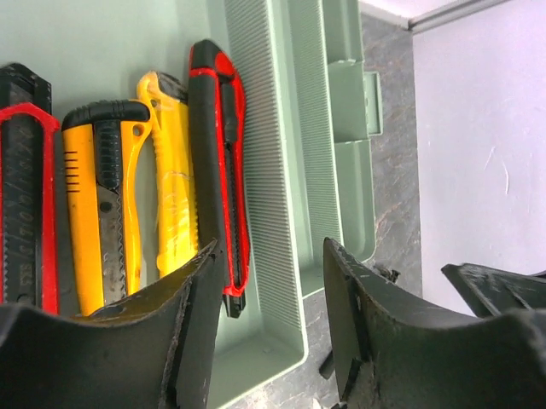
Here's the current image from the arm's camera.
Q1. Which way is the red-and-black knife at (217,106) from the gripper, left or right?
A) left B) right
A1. A) left

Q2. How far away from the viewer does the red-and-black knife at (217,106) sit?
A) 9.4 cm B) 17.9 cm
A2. B) 17.9 cm

